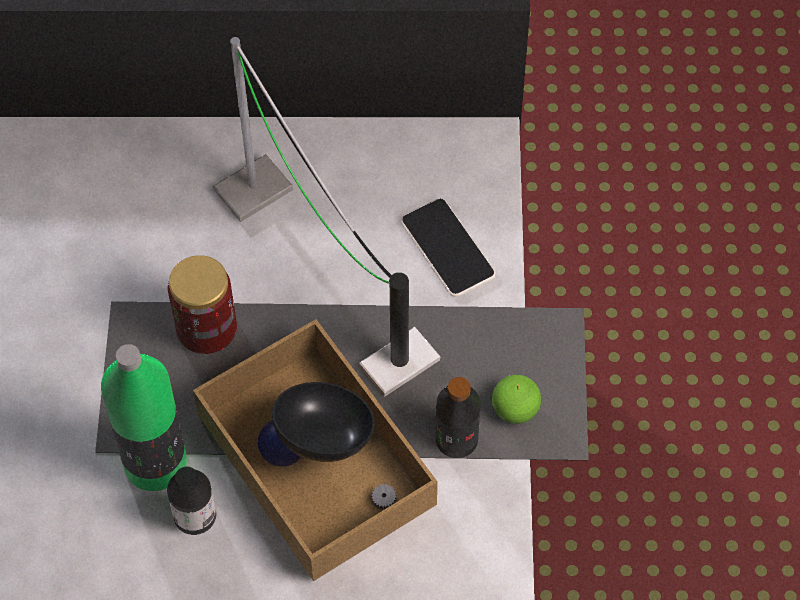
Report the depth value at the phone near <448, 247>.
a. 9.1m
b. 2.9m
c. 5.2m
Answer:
b
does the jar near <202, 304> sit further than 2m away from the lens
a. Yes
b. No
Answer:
a
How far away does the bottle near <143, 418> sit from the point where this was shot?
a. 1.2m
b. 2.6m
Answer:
b
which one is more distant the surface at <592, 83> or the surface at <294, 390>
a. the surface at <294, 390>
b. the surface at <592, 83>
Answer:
b
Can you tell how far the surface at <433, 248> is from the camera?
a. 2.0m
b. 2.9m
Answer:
b
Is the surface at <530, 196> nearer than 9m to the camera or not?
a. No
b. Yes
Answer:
b
